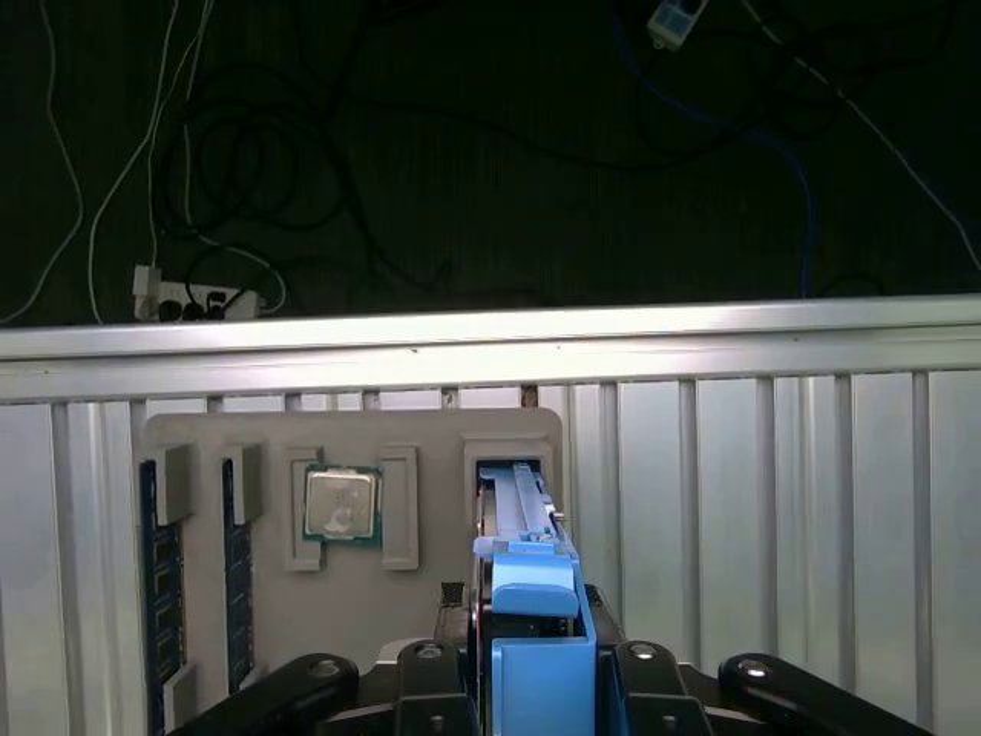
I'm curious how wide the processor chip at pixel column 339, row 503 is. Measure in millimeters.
Probably around 35 millimeters.
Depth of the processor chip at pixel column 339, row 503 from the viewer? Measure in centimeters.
Its depth is about 28.8 centimeters.
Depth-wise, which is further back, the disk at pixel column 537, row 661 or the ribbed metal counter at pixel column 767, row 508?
The ribbed metal counter is the more distant one.
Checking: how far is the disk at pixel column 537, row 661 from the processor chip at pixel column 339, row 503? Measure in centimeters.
They're about 19.1 centimeters apart.
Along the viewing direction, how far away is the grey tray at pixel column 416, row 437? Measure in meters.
Approximately 0.299 meters.
